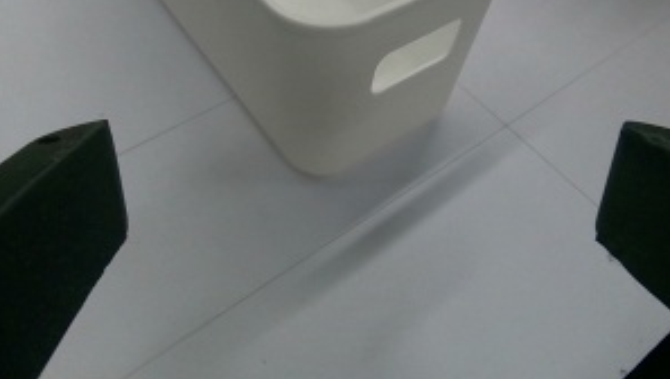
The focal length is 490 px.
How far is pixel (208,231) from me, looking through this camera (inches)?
8.2 inches

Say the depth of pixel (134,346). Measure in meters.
0.184 meters

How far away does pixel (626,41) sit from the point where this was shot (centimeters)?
27.8 centimeters

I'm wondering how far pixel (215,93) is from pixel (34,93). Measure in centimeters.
9.2 centimeters

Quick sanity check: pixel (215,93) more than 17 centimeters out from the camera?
yes

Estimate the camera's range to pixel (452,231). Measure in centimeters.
21.3 centimeters

